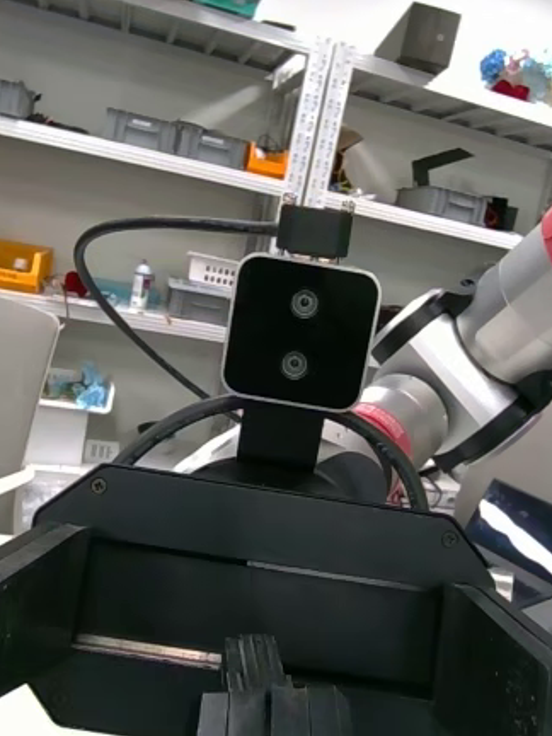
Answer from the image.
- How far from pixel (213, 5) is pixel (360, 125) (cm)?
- Close to 87.6 cm.
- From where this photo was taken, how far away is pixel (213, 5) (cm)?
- I'd say 251.4 cm.
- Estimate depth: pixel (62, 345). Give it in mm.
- 2850 mm from the camera.
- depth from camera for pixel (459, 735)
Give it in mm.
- About 146 mm from the camera.
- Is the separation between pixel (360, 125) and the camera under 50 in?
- no
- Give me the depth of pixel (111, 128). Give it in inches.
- That's 97.3 in.
